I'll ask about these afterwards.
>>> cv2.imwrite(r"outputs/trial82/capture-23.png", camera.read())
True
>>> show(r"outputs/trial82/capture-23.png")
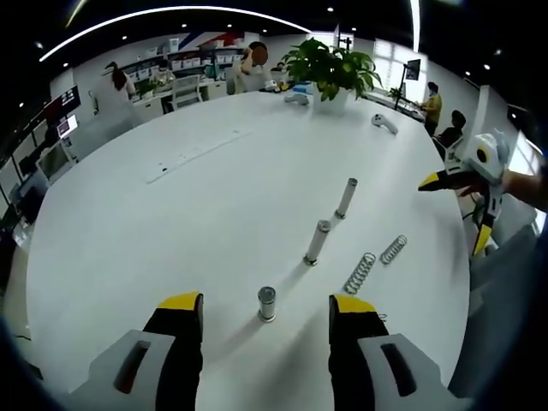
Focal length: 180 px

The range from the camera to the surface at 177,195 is 26.1 cm.
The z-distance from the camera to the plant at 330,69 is 46.4 cm.
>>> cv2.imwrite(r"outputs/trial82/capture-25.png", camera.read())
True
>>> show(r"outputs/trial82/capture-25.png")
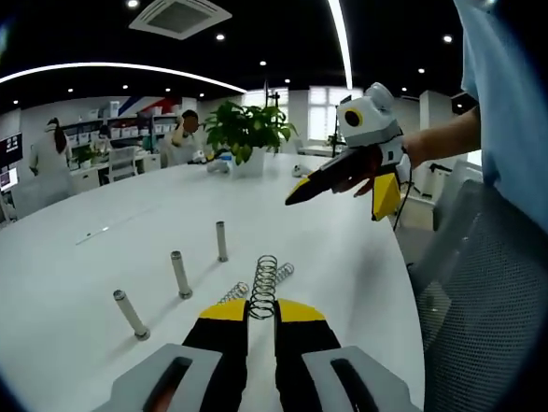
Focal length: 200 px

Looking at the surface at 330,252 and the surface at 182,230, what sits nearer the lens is the surface at 330,252.
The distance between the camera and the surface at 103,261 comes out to 22.4 cm.
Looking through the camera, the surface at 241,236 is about 34.1 cm away.
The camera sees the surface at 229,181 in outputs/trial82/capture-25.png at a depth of 74.5 cm.
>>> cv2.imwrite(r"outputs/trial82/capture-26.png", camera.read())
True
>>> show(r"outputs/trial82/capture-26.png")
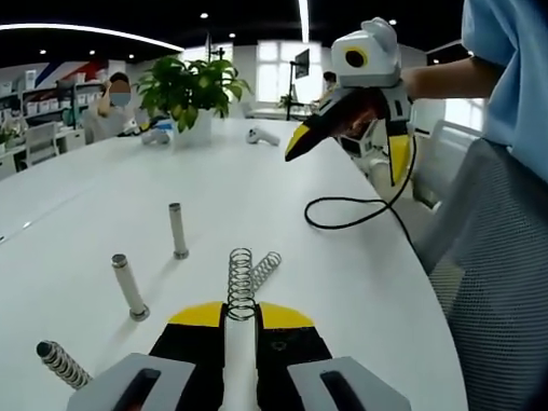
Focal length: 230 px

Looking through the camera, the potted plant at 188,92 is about 60.0 cm away.
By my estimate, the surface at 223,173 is 46.7 cm from the camera.
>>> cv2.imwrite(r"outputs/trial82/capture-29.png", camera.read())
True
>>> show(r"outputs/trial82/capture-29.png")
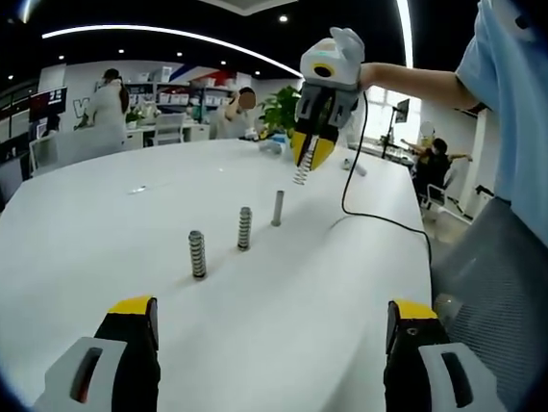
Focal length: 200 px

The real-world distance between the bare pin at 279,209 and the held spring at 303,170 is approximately 7.9 cm.
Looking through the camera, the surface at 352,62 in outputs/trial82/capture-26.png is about 21.0 cm away.
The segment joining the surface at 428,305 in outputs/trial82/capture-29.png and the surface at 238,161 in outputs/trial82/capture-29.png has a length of 71.3 cm.
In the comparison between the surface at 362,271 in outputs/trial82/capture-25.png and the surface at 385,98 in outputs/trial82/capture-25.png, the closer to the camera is the surface at 385,98 in outputs/trial82/capture-25.png.
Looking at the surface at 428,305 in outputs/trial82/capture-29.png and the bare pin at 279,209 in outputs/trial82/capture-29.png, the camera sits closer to the surface at 428,305 in outputs/trial82/capture-29.png.
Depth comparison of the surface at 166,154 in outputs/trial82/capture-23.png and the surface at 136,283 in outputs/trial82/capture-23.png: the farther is the surface at 166,154 in outputs/trial82/capture-23.png.
